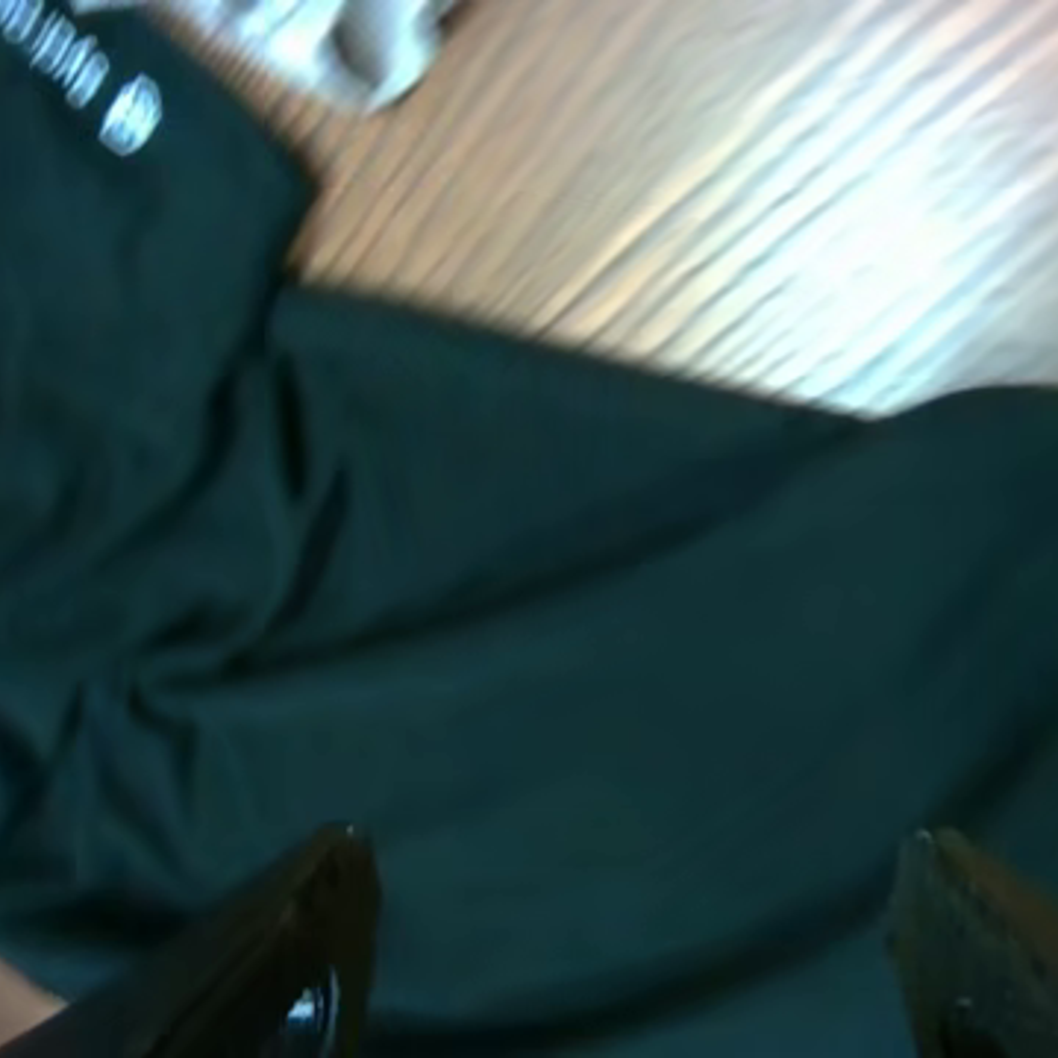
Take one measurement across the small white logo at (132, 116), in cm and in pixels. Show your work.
Physical size: about 2.8 cm
Opposite edges: (115, 152), (150, 81)
Size in the image = sqrt((150 - 115)^2 + (152 - 81)^2) = 79 px
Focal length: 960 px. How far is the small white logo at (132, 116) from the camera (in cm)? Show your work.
Depth = focal length * physical size / size in the image = 960 * 2.8 / 79 = 34.0 cm
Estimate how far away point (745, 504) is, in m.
0.272
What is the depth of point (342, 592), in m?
0.336
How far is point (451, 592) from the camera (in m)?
0.319
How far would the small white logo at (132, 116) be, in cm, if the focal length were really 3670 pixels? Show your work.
Depth = focal length * physical size / size in the image = 3670 * 2.8 / 79 = 130.1 cm
